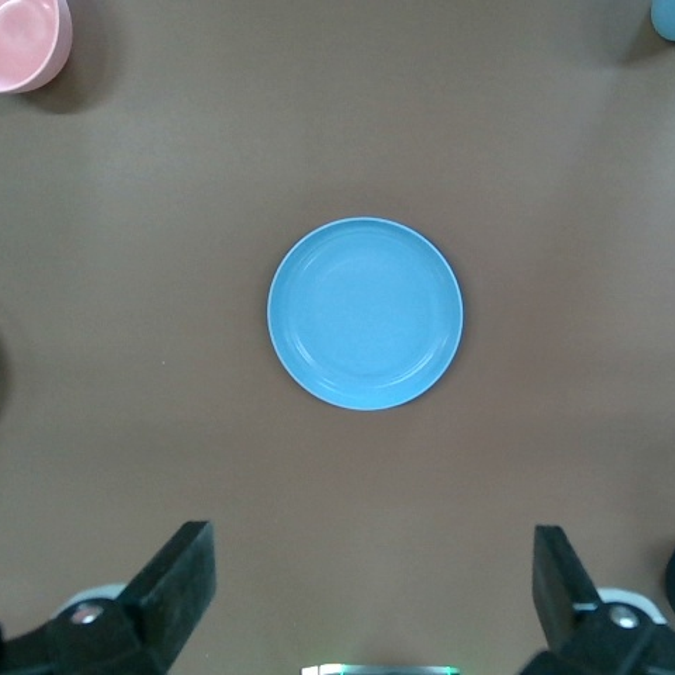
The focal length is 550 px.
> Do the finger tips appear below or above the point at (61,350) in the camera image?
Below
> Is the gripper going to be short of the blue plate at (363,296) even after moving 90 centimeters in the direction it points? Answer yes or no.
No
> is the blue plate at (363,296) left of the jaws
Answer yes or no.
Yes
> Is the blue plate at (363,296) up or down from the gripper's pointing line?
Up
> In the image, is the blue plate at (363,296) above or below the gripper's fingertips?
Above
